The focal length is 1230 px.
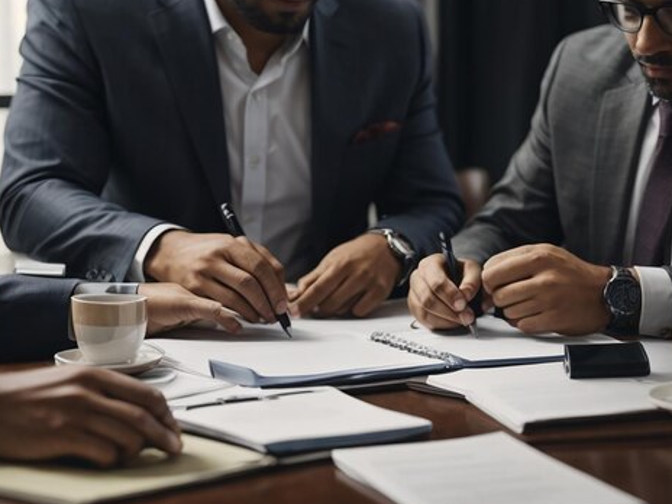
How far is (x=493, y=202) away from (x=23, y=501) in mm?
1587

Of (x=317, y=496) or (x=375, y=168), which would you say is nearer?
(x=317, y=496)

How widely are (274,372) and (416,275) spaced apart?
46 centimetres

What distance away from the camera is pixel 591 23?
359cm

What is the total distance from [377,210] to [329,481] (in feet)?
5.43

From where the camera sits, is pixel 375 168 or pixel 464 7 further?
pixel 464 7

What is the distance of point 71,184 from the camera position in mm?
2275

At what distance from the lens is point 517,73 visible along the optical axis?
11.7 feet

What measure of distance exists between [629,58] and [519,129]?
1244 millimetres

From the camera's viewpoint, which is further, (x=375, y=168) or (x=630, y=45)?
(x=375, y=168)

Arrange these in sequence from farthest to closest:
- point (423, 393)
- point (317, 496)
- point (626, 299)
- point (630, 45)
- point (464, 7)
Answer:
point (464, 7) → point (630, 45) → point (626, 299) → point (423, 393) → point (317, 496)

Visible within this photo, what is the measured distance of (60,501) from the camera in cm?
105

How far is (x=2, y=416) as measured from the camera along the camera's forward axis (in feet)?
3.83

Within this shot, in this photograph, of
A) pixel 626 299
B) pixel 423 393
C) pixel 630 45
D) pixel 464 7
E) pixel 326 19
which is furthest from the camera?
pixel 464 7

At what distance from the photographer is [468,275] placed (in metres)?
1.87

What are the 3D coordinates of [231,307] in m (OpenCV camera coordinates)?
(-0.16, 0.08, 1.84)

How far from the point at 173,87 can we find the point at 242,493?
140cm

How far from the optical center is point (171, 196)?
7.99 feet

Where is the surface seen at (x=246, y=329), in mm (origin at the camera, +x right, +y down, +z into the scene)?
(-134, 116, 1852)

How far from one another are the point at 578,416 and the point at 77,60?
1.40 meters

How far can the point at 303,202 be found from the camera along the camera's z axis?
8.45ft

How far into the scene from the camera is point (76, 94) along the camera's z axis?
2.36 metres

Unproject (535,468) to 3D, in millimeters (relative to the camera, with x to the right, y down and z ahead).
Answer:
(186, 202, 1149)
